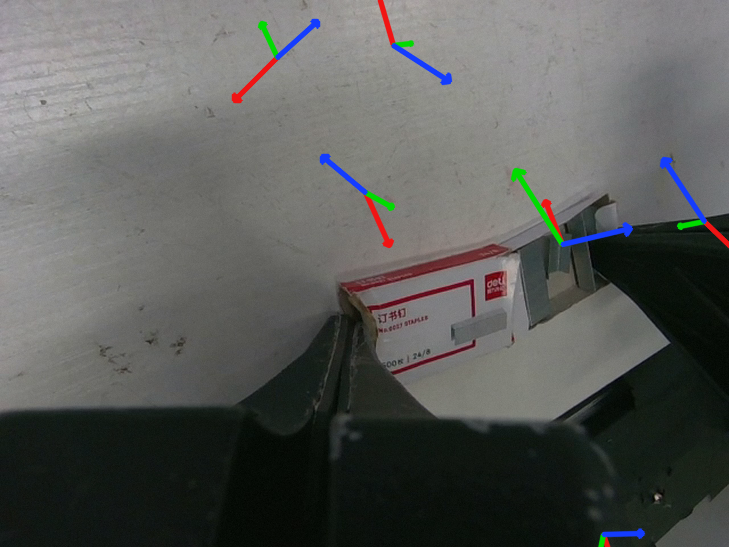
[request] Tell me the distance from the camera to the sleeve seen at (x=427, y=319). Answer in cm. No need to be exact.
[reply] 15 cm
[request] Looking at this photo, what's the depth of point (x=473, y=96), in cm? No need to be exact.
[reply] 15 cm
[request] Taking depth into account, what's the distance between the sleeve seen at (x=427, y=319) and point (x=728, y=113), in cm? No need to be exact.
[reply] 20 cm
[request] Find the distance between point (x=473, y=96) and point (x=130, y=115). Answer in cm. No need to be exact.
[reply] 11 cm
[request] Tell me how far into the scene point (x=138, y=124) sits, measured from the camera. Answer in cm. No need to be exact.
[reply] 11 cm
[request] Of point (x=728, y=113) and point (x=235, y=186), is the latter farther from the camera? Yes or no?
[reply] No
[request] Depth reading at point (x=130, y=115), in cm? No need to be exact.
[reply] 11 cm
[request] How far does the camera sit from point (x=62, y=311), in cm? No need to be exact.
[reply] 11 cm
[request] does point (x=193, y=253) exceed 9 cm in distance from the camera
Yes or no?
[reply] Yes
